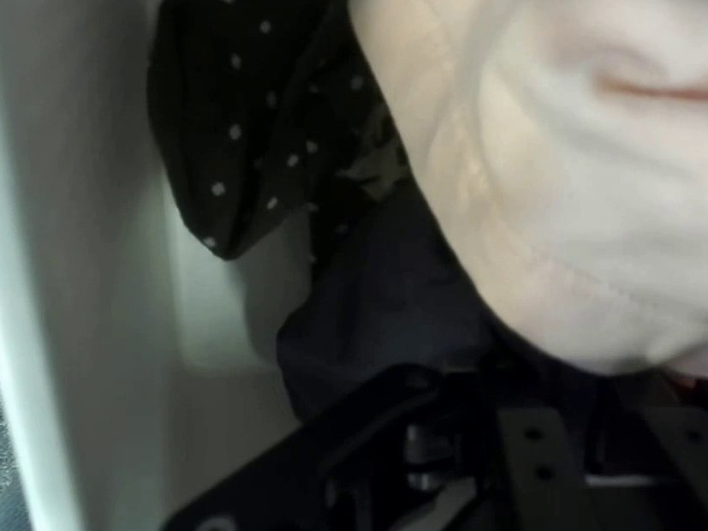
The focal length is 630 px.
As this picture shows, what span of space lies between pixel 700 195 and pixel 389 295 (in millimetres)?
79

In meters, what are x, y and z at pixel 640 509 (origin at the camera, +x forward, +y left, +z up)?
(0.088, -0.041, -0.035)

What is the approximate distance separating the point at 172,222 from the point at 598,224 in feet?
0.543

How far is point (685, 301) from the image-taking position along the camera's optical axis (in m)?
0.105

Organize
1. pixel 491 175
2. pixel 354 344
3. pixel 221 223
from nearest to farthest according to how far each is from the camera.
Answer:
pixel 491 175 → pixel 354 344 → pixel 221 223

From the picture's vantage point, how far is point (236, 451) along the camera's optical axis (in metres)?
0.233

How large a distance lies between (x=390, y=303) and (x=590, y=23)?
0.271 ft

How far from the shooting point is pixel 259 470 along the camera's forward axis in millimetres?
97

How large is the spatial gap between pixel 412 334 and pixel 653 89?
0.264 feet

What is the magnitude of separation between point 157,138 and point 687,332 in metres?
0.160

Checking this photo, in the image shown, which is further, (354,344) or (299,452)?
(354,344)

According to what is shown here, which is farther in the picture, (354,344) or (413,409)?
(354,344)

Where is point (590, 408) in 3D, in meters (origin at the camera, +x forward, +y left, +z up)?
(0.127, -0.049, -0.030)

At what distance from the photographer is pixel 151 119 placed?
0.199 meters

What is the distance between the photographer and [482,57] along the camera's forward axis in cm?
10.9

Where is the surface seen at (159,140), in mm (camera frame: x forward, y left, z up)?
(200, 59, 39)

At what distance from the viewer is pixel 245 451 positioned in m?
0.233

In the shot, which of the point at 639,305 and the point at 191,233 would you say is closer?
the point at 639,305

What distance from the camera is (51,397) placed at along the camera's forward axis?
85mm

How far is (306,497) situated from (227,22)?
147 millimetres

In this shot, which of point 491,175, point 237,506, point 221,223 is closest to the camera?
point 237,506

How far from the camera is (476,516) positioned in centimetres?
8.9

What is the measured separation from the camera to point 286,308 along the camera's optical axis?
25.0cm
